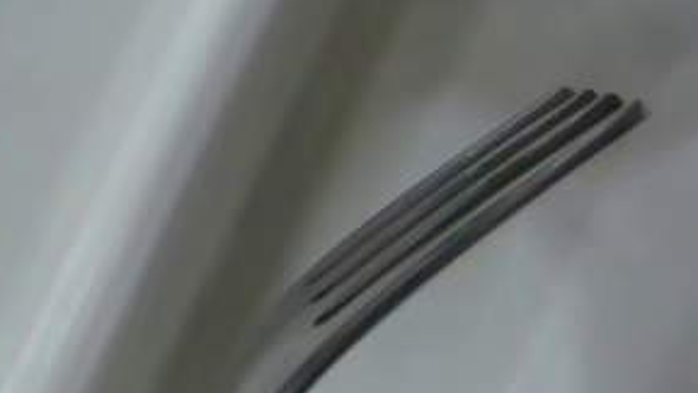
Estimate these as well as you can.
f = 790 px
I want to know how far pixel [594, 277] is from the camera. [cm]
Answer: Estimated at 18.4 cm.
Checking: how far is pixel [90, 8] from my camera right now? [cm]
Answer: 17.3 cm, roughly.
please estimate depth for pixel [677, 190]
[cm]
Answer: Around 17.9 cm.
Along the viewing direction, how far away is pixel [415, 377]? [cm]
Answer: Pixel [415, 377] sits about 18.8 cm away.
What's the camera depth reading for pixel [582, 236]? [cm]
Answer: Maybe 18.6 cm.
Could you estimate how far pixel [362, 166] is from the camera? [cm]
Answer: It's roughly 18.5 cm from the lens.
What's the distance from my viewpoint to pixel [631, 1]? [cm]
Answer: 17.9 cm or so.
Give the 3D distance separating pixel [631, 1] and pixel [582, 236]. [cm]
Answer: Estimated: 5.1 cm.
